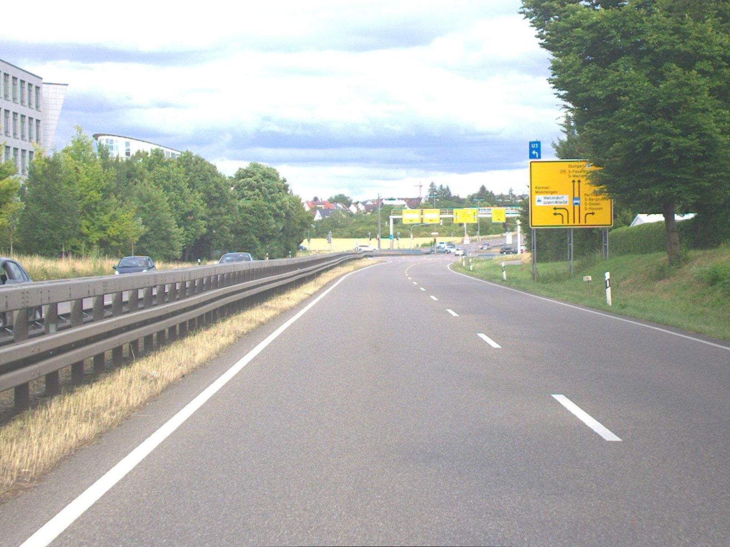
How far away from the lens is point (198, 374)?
18.1m

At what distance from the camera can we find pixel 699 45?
164 feet

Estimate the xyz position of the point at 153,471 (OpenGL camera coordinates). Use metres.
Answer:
(-1.44, -1.34, -10.65)

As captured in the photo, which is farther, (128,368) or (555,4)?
(555,4)

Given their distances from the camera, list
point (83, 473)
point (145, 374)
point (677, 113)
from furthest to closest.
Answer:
point (677, 113) → point (145, 374) → point (83, 473)

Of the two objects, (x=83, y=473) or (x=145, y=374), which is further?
(x=145, y=374)

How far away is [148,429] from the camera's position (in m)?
13.1

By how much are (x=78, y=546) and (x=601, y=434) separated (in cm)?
596

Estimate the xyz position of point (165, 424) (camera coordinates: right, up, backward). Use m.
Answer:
(-1.71, -1.28, -13.42)

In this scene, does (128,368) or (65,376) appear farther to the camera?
(128,368)

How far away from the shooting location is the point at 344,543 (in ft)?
26.5

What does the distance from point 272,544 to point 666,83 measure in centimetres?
4667

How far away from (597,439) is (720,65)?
39753mm

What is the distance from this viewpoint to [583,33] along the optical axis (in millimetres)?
52940

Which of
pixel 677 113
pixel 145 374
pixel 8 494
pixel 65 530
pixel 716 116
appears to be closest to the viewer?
pixel 65 530

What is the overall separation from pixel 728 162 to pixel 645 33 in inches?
317

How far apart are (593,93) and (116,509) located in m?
46.6

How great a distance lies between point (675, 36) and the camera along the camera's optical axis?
50.1m

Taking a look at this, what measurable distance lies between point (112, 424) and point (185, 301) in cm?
1163

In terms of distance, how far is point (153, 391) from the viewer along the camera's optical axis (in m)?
15.8

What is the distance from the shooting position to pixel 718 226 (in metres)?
77.5

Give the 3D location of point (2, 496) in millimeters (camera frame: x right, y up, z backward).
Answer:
(-2111, -1291, -9111)

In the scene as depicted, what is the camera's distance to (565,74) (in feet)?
174
